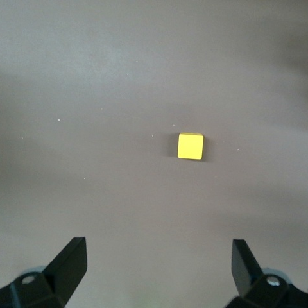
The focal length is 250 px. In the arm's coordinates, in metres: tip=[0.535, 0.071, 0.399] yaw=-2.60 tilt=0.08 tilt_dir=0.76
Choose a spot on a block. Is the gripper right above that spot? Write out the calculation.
Block: pixel (189, 146)
Spot straight below the gripper: (185, 159)
Offset right in the picture ~ 0.008 m
Offset up in the picture ~ 0.028 m
Picture right, in the arm's axes = (cos(yaw), sin(yaw)) = (cos(-2.60), sin(-2.60)) = (-0.857, -0.516)
Picture up, in the arm's axes = (-sin(yaw), cos(yaw)) = (0.516, -0.857)
Move = offset right * picture right + offset up * picture up = 0.008 * (-0.857, -0.516) + 0.028 * (0.516, -0.857) = (0.008, -0.028) m
Target = tip + move = (0.535, 0.071) + (0.008, -0.028) = (0.543, 0.043) m
Distance to move = sqrt(0.008**2 + (-0.028)**2) = 0.029 m
Lined up (within 0.02 m)? 0.029 >= 0.02, so no
